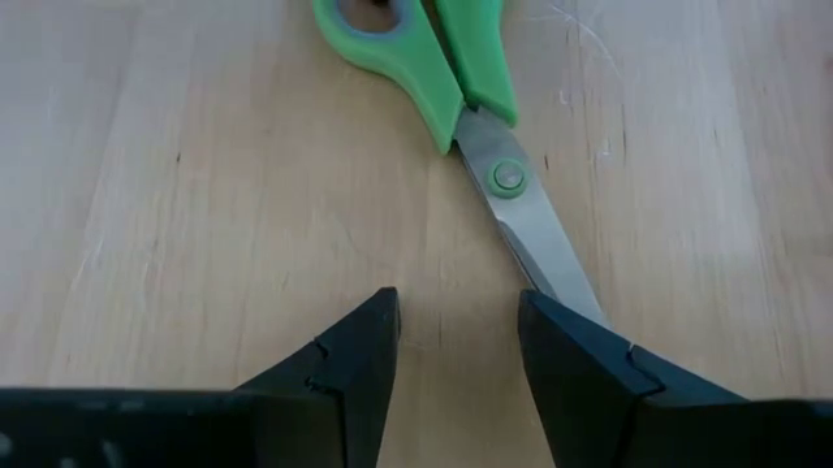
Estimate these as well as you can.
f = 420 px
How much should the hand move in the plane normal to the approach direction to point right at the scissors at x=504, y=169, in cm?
1.2 cm to the right, then 3.5 cm up
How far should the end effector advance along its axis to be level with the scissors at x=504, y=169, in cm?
1.2 cm
